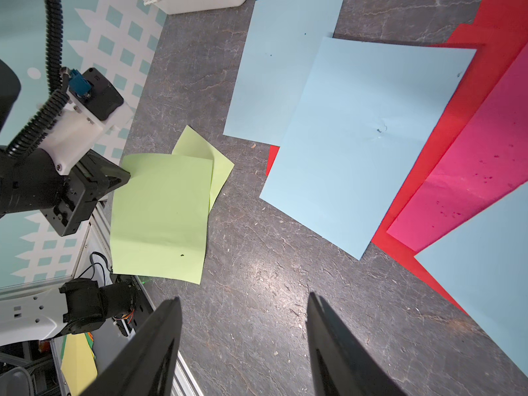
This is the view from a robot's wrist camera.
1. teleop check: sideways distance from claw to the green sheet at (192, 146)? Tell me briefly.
For the green sheet at (192, 146): 94 millimeters left.
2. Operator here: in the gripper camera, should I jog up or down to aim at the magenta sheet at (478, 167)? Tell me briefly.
Up, in the camera frame.
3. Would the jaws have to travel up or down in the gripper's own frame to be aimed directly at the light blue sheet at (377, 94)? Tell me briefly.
It's up in the gripper's frame.
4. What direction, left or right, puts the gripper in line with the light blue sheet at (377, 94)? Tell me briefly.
Confirmed: right.
